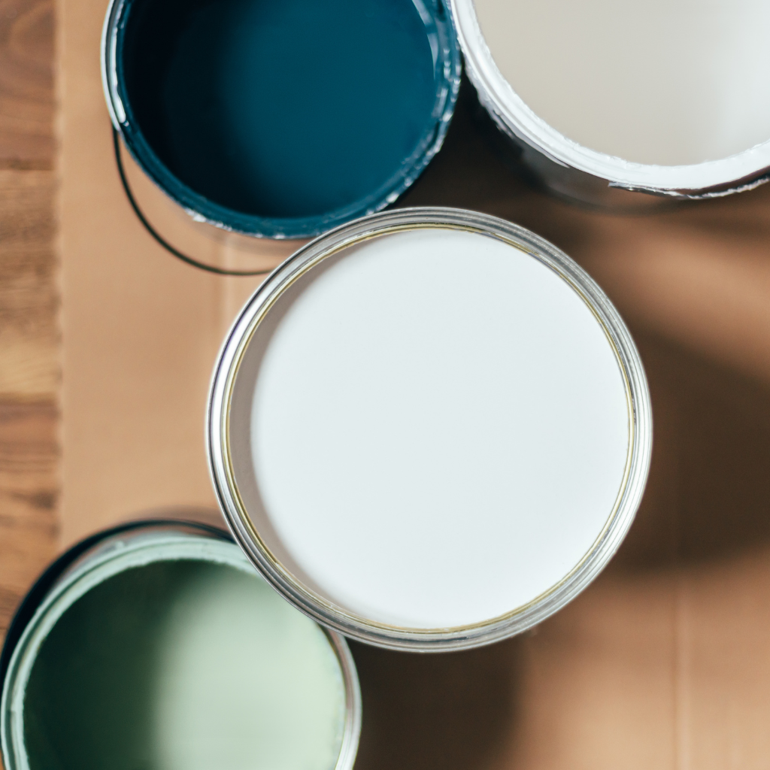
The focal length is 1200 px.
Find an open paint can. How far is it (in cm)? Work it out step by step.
Position in the image: (429, 430)
Endpoints: (211, 415), (648, 443)
Size in pixels = √((648 − 211)² + (443 − 415)²) = 438 px
Real size ≈ 16.3 cm
Distance = focal length × real size / size in pixels = 1200 × 16.3 / 438 = 44.7 cm
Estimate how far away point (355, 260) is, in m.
0.444
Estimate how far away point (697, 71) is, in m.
0.493
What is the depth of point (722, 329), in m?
0.520
